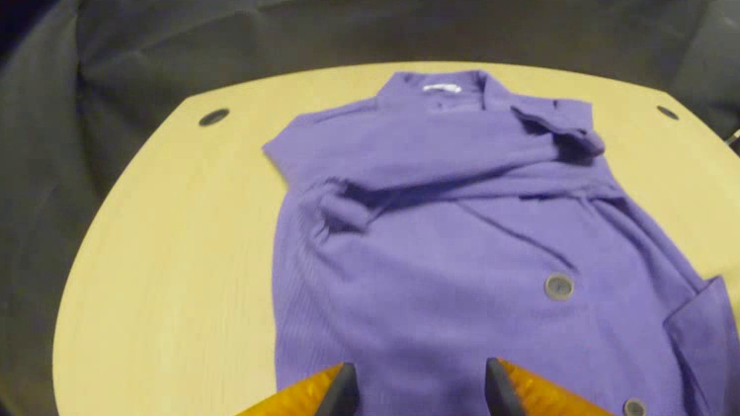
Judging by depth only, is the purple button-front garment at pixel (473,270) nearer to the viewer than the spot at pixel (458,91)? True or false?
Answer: True.
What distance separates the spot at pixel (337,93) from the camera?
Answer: 504mm.
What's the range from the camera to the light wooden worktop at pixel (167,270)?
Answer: 264mm.
